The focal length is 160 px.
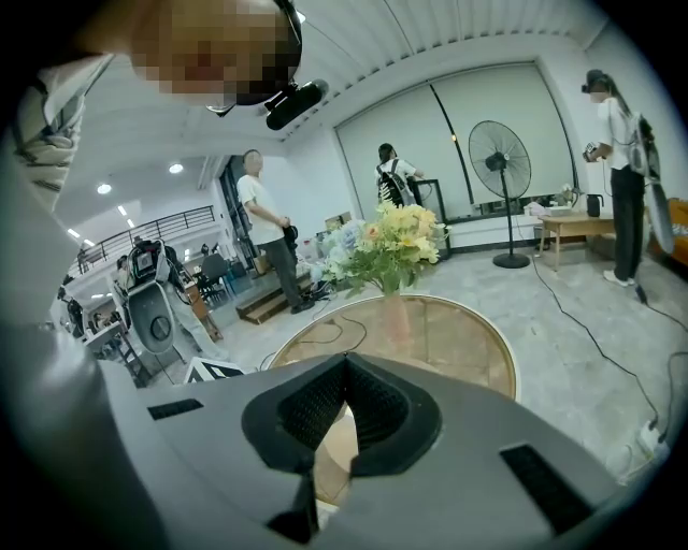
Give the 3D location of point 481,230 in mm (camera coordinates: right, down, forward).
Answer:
(1717, -561, 1691)

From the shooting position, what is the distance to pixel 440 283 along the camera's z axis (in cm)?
142.5

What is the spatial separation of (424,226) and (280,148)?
11.738ft

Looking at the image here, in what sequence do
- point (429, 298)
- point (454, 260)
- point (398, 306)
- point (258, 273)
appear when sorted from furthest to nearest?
1. point (258, 273)
2. point (454, 260)
3. point (429, 298)
4. point (398, 306)

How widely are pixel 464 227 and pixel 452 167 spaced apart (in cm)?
84.8

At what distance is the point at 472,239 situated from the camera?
1789 millimetres

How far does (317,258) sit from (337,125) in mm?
2429

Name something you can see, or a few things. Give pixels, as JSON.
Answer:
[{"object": "pedestal fan", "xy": [499, 161]}]

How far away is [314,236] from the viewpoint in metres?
3.19

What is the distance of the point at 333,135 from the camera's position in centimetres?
225.2

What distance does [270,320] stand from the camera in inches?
68.42

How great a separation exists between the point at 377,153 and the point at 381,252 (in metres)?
2.67

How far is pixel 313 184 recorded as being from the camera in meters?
2.73

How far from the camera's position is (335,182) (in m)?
2.50

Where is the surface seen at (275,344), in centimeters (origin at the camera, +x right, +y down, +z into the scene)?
(-60.9, 60.3, 126.8)

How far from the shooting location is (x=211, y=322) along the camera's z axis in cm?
157.0

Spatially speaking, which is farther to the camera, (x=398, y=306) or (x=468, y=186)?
(x=468, y=186)

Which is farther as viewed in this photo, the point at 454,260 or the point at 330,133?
the point at 330,133
